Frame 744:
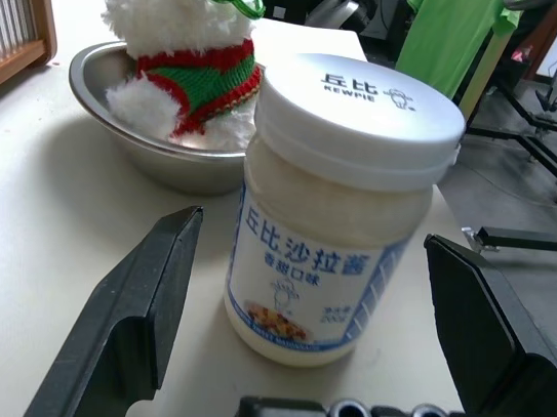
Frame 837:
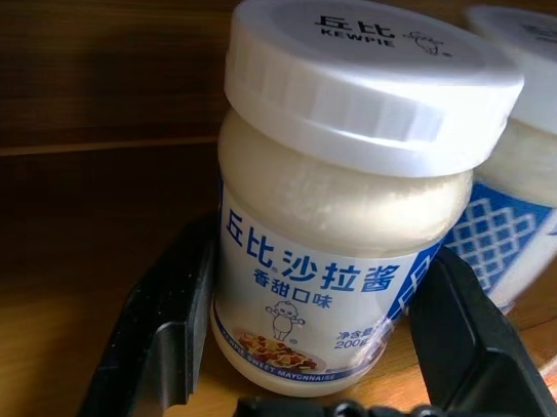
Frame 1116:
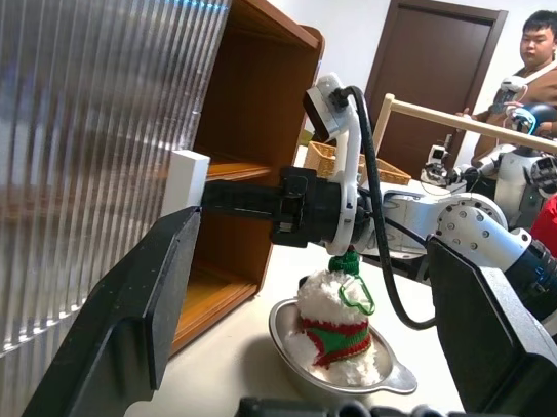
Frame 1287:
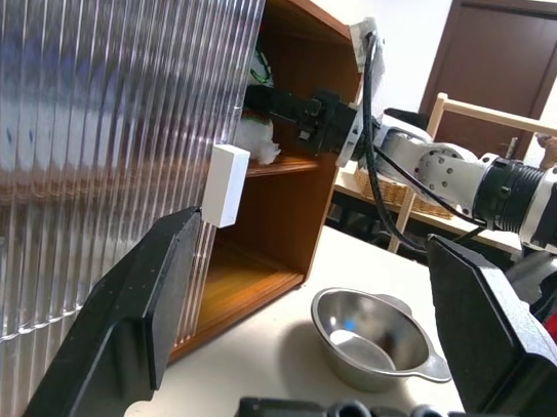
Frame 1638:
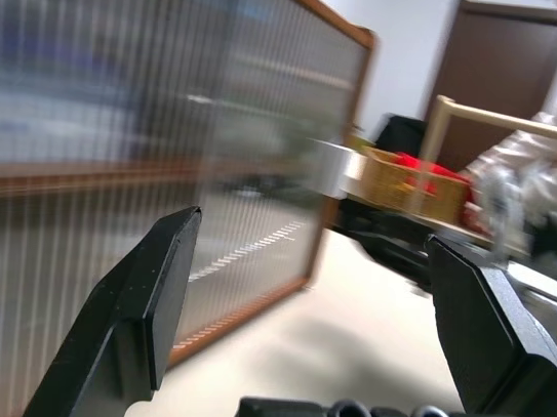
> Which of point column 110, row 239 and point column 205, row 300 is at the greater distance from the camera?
Point column 205, row 300
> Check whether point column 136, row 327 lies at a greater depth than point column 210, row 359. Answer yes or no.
No
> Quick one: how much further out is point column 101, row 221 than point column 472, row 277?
13.7 cm
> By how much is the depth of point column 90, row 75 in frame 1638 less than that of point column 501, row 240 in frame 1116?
10.6 cm
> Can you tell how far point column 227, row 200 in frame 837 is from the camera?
7.8 cm
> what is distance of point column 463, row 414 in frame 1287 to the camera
6.0 cm
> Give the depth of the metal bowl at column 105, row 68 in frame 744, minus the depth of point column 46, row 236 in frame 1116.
5.7 cm
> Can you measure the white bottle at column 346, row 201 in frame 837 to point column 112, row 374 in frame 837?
4.5 cm
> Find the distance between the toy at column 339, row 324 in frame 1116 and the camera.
36.1 cm
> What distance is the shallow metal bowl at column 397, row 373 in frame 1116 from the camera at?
38.0 cm
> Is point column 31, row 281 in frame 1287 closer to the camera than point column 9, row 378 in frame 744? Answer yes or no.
No
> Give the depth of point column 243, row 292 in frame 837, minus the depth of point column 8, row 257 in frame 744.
-9.5 cm
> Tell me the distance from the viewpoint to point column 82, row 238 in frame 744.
19.6 cm
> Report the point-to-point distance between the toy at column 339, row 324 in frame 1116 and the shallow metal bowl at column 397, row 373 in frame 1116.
8.1 cm
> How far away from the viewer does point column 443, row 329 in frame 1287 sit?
9.8 cm
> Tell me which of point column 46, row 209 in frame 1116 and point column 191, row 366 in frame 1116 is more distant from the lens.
Point column 191, row 366 in frame 1116
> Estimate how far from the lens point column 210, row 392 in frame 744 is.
15.3 cm
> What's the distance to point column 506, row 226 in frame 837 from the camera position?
9.5 cm
